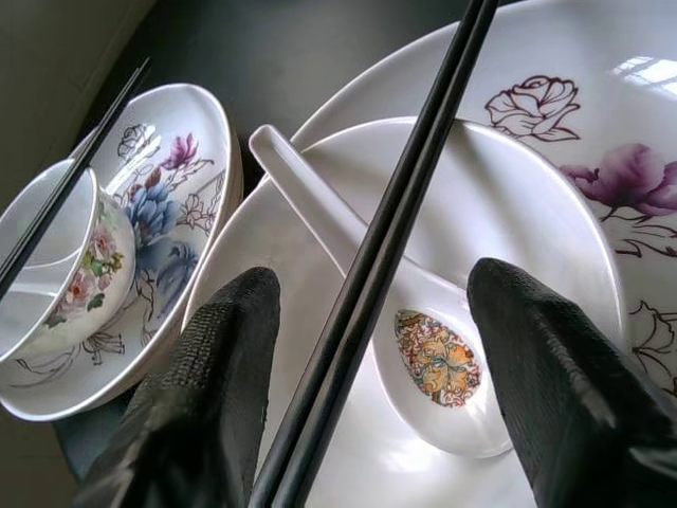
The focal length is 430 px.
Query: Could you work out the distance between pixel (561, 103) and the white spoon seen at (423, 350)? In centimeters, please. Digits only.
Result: 10.8
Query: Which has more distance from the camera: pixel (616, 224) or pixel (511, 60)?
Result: pixel (511, 60)
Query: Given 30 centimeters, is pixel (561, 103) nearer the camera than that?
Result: yes
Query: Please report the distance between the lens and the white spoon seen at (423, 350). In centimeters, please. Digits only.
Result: 15.6
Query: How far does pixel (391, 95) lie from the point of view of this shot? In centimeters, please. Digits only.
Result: 18.5
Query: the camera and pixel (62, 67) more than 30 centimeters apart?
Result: yes
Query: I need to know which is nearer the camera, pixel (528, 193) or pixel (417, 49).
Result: pixel (528, 193)
